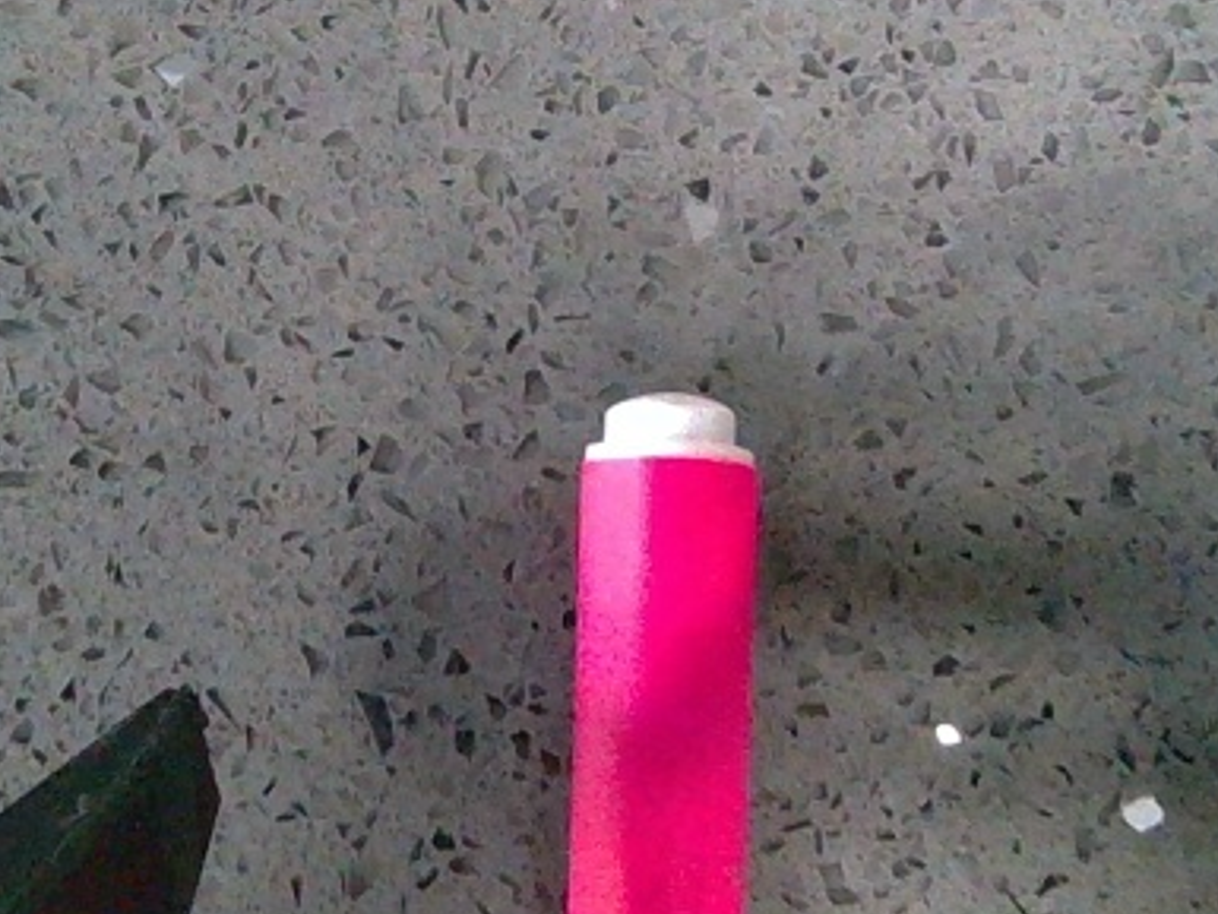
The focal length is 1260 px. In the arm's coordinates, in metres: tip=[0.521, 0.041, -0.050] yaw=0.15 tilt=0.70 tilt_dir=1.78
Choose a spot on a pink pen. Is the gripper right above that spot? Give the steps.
Pink pen: pixel (669, 482)
Where the gripper would land: (700, 730)
Gap right in the image ≈ -0.002 m
Gap up in the image ≈ 0.020 m
Image right, in the arm's axes = (cos(yaw), sin(yaw)) = (cos(0.15), sin(0.15)) = (0.989, 0.149)
Image up, in the arm's axes = (-sin(yaw), cos(yaw)) = (-0.149, 0.989)
Move = gap right * image right + gap up * image up = -0.002 * (0.989, 0.149) + 0.020 * (-0.149, 0.989) = (-0.005, 0.019) m
Goal = tip + move = (0.521, 0.041) + (-0.005, 0.019) = (0.516, 0.060) m
Distance to move = sqrt((-0.005)^2 + 0.019^2) = 0.01965 m
Lined up (within 0.02 m)? 0.01965 < 0.02, so yes
